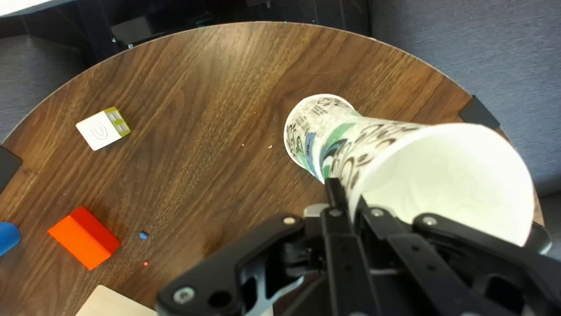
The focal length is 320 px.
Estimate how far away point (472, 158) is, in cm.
16.8
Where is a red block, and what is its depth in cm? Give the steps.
Pixel: (83, 237)
Edges: (63, 217), (107, 259)
Apparent span = sqrt((107 - 63)^2 + (259 - 217)^2) = 61 px
True span ≈ 6.0 cm
Distance from the camera = focal length * true span / apparent span = 320 * 6.0 / 61 = 31.5 cm
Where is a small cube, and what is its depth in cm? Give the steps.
Pixel: (103, 127)
Edges: (96, 114), (110, 143)
Apparent span = sqrt((110 - 96)^2 + (143 - 114)^2) = 32 px
True span ≈ 3.0 cm
Distance from the camera = focal length * true span / apparent span = 320 * 3.0 / 32 = 30.0 cm
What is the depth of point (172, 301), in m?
0.083
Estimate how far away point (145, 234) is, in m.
0.370
